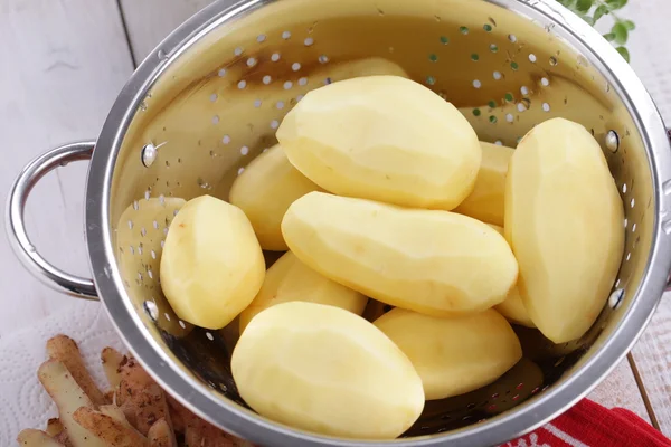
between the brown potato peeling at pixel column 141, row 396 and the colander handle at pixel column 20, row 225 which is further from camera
It's the brown potato peeling.
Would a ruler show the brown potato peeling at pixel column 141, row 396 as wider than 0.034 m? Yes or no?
no
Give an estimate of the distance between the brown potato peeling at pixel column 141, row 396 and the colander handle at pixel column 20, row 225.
Best guess: 0.122 m.
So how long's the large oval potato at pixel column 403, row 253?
I'd guess 0.105 m.
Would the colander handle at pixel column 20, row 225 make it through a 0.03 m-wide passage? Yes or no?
no
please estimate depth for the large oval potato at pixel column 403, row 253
Roughly 0.508 m from the viewpoint.
